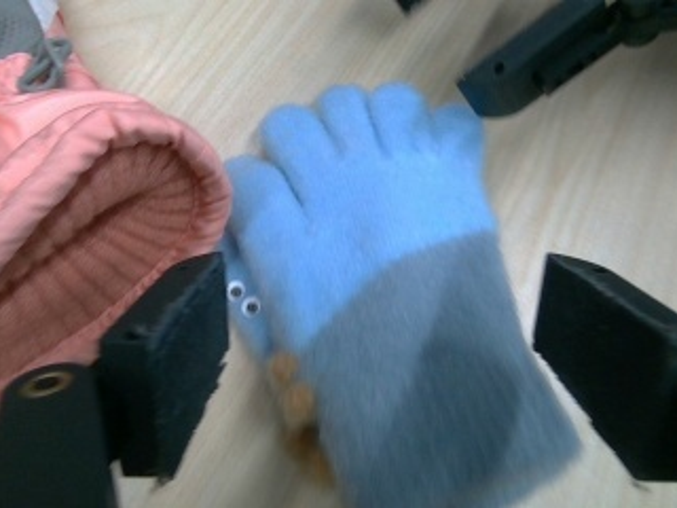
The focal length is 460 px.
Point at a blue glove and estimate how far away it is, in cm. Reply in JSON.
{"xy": [392, 286], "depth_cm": 12.0}
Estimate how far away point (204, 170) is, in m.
0.113
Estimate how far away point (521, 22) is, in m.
0.210
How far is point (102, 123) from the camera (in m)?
0.092
